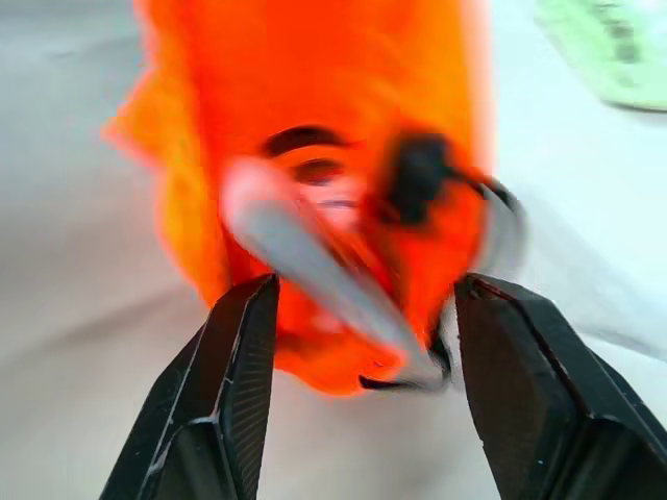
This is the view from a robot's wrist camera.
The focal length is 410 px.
3D dist point x=625, y=91 to point x=244, y=303 = 36.8 centimetres.
point x=586, y=372 camera depth = 6.2 centimetres.
depth to point x=269, y=364 = 8.5 centimetres.
camera-nearest of point x=248, y=461 and point x=625, y=91 = Point x=248, y=461.
